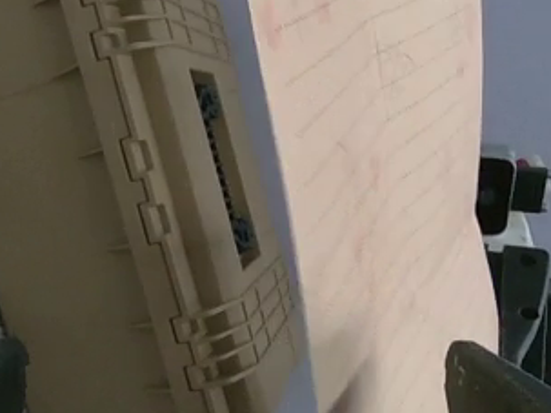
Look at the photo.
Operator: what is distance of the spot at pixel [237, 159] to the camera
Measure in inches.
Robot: 26.3 in
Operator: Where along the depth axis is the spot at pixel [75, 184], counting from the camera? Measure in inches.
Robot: 22.2 in
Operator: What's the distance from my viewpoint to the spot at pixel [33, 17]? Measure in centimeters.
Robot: 55.3 cm
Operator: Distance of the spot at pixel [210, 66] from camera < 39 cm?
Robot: no
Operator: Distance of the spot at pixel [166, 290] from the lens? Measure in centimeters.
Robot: 54.0 cm
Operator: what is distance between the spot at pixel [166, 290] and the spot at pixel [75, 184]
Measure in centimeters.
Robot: 11.3 cm
